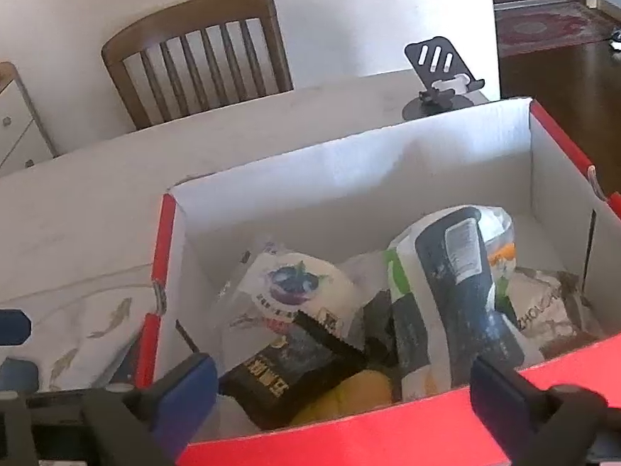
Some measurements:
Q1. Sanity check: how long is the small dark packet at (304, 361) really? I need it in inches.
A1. about 2.5 inches

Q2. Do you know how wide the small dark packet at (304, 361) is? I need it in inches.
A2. about 1.5 inches

